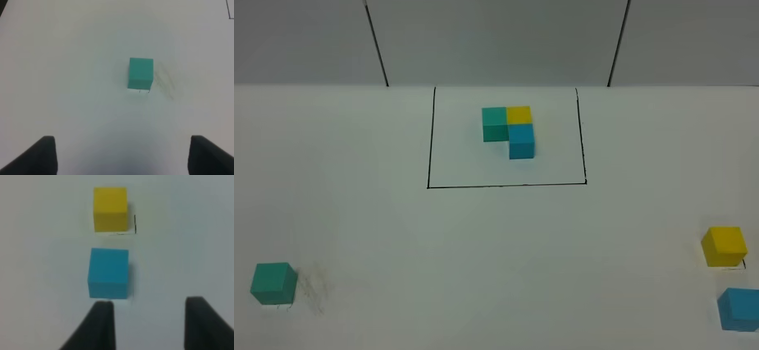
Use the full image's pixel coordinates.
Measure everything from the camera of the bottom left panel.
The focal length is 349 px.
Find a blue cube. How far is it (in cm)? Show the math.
Pixel: (109, 272)
Endpoints: (107, 299), (110, 248)
Size in the image = sqrt((110 - 107)**2 + (299 - 248)**2) = 51 px
Physical size ~ 5.6 cm
Depth = focal length * physical size / size in the image = 349 * 5.6 / 51 = 38.3 cm
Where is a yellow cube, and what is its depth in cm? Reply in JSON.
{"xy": [110, 209], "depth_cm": 41.3}
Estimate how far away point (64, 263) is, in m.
0.411
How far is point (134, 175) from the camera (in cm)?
51.0
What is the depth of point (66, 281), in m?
0.397
